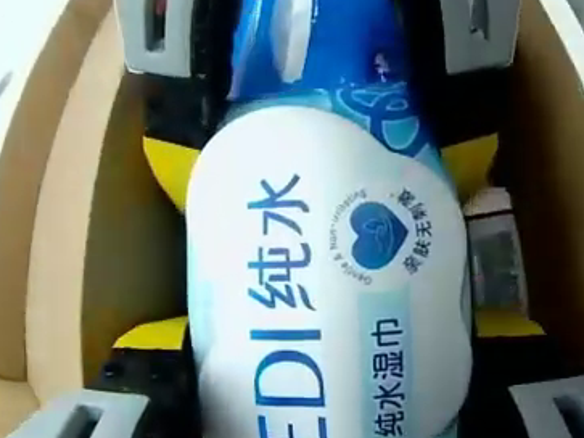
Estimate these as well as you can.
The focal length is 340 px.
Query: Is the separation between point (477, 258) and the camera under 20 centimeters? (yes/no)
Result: yes
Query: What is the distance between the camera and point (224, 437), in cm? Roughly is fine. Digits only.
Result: 8
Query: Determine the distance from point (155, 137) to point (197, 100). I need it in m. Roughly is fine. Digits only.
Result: 0.02
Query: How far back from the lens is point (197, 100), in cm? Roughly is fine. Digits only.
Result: 9
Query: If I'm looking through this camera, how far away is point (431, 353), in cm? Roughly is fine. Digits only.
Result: 8
